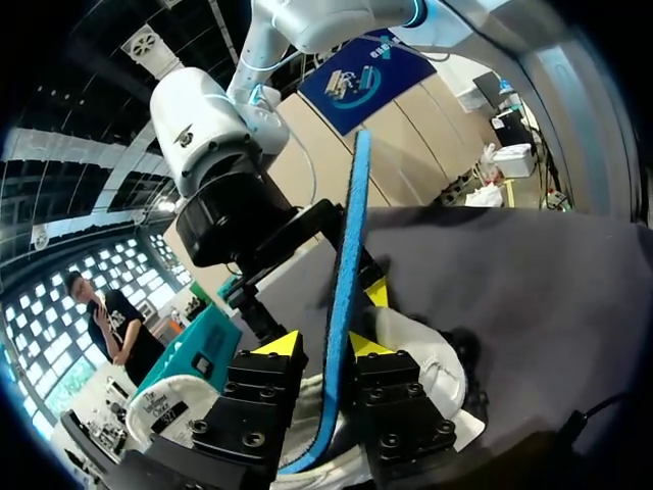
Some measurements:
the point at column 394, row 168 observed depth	2.04 meters
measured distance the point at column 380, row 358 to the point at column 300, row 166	2.07 meters
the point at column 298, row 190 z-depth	2.03 meters
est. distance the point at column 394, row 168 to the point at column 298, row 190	1.01 meters
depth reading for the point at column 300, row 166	1.96 meters
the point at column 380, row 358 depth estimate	0.08 meters
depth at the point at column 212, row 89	0.17 meters
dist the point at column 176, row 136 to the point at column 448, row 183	2.65 meters
